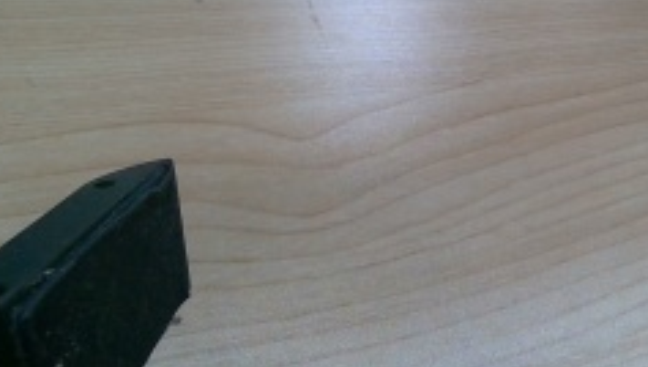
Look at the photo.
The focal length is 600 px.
The camera's distance to the spot at pixel [581, 231] is greater than its distance to the spot at pixel [395, 354] by 2.0 cm.
Relative to the camera, the spot at pixel [529, 141] sits at a depth of 16.0 cm.
In the depth comparison of the spot at pixel [209, 324] and the spot at pixel [411, 171], the closer one is the spot at pixel [209, 324].
